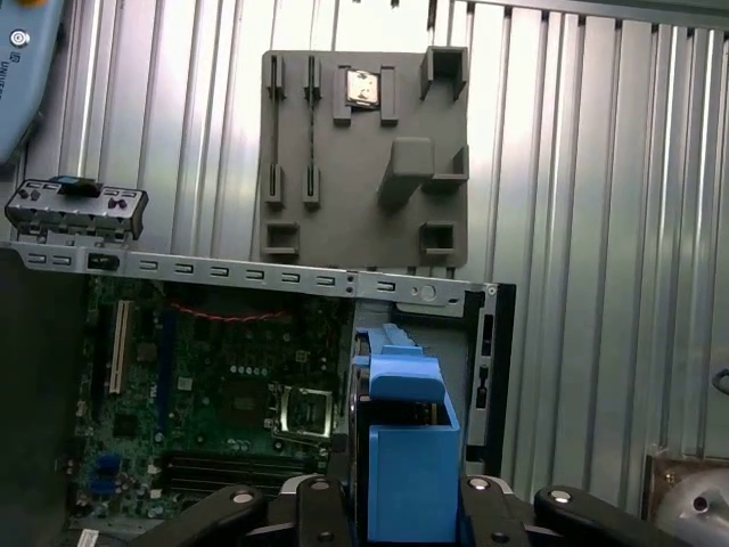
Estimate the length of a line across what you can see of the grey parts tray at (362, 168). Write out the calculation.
True size ≈ 20.2 cm
Edges: (260, 157), (467, 157)
Size in the image = 467 - 260 = 207 px
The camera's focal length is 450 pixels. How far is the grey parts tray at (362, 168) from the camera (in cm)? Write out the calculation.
Distance = focal length * true size / size in the image = 450 * 20.2 / 207 = 43.9 cm
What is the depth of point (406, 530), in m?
0.103
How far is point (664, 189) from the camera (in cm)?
47.3
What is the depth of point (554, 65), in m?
0.473
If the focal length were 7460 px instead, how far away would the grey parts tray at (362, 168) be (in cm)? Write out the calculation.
Distance = focal length * true size / size in the image = 7460 * 20.2 / 207 = 728.0 cm
